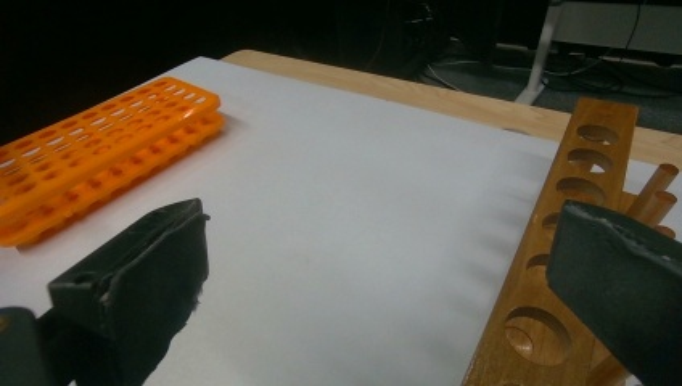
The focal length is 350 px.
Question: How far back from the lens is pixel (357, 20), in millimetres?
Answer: 1500 mm

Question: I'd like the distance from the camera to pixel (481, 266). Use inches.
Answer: 9.9 in

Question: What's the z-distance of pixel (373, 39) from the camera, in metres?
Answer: 1.535 m

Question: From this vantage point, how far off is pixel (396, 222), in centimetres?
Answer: 29.2 cm

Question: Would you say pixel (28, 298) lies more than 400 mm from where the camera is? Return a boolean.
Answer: false

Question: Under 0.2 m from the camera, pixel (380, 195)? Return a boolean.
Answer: false

